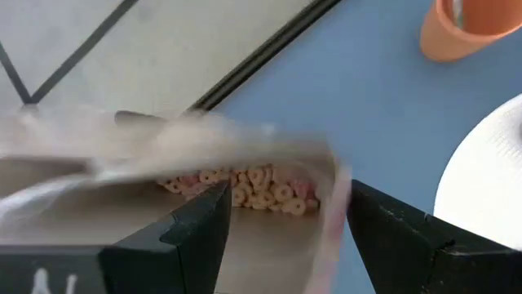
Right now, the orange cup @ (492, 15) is 32.1 cm from the gripper tips.
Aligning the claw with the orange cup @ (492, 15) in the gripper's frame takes 22.6 cm to the right and 9.3 cm up.
